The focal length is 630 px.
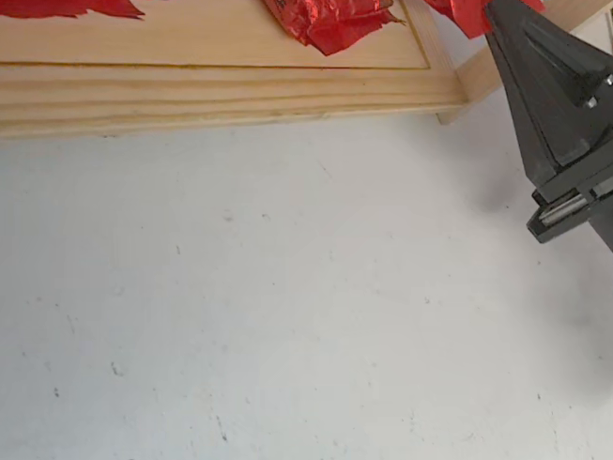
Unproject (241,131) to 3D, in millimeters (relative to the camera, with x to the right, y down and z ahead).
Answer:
(-23, -38, 314)

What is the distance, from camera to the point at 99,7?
0.254 m

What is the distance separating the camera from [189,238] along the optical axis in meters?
0.283

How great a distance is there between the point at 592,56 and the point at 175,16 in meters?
0.174

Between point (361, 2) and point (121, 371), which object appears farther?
point (361, 2)

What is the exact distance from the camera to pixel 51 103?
0.252m

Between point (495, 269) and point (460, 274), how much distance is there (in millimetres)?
30

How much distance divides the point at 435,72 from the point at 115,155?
164mm

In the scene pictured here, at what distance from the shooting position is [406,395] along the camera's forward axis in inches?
12.07

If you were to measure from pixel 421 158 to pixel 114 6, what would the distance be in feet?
0.545

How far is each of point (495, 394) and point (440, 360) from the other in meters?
0.041

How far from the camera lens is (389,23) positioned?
0.354 m

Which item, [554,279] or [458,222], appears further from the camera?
[554,279]

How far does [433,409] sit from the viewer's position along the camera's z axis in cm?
31.2

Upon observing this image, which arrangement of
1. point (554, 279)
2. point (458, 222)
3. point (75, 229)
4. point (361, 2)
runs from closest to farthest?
point (75, 229) → point (361, 2) → point (458, 222) → point (554, 279)

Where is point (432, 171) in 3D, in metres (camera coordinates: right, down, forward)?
(0.069, -0.032, 0.370)

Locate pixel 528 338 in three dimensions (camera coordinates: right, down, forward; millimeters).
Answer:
(128, 62, 367)

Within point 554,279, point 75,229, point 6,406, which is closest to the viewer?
point 6,406

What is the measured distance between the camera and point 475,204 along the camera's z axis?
14.98 inches

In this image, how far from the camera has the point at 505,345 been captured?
354mm

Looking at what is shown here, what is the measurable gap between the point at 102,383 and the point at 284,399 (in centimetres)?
6.2

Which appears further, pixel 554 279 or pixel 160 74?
pixel 554 279

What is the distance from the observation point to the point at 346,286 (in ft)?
1.024
